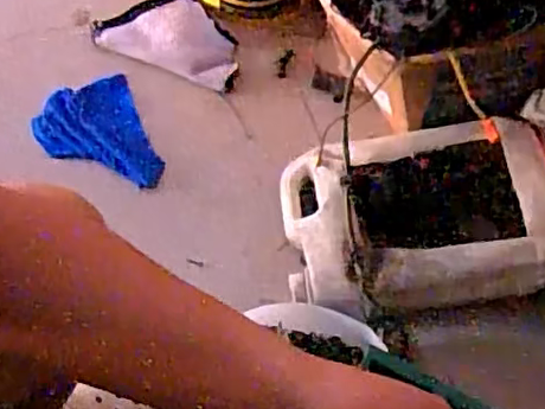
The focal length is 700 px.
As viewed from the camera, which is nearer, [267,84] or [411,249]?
[411,249]

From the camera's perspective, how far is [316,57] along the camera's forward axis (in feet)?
3.669

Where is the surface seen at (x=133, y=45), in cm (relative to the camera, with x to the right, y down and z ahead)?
(-22.7, -25.9, 112.9)

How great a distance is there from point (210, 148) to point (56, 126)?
24.7 centimetres

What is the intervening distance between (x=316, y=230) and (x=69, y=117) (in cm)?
44.1

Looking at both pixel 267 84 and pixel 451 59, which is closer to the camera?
pixel 451 59

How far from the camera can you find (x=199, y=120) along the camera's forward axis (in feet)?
3.579

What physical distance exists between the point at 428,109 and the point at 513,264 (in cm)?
23.7

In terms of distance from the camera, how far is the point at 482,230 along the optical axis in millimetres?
913

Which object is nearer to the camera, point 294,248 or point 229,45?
point 294,248

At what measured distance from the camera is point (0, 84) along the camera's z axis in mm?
1103

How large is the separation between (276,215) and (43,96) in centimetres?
42.4

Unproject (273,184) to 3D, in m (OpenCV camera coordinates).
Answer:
(0.000, -0.030, 1.030)

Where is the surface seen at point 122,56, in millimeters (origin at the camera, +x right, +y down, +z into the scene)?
(-243, -240, 1122)

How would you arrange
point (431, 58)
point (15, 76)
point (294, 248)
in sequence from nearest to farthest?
point (431, 58), point (294, 248), point (15, 76)

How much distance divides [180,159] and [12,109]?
28.1 cm

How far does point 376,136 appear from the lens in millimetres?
1009

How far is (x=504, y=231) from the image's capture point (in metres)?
0.904

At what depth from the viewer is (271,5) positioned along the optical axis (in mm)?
1134

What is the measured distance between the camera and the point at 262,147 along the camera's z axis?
3.445 ft

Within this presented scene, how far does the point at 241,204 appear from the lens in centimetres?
103.6

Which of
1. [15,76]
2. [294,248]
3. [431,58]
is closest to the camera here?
[431,58]

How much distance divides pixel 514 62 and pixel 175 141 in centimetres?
50.7
